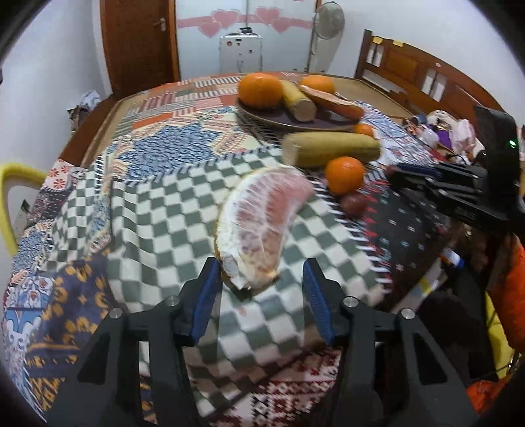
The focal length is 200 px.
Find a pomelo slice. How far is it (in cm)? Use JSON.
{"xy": [262, 223], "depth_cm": 13.6}
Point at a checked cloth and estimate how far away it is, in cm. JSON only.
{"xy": [164, 230], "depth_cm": 15.1}
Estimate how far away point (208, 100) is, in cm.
77.5
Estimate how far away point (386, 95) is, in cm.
115.2
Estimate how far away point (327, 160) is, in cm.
18.4
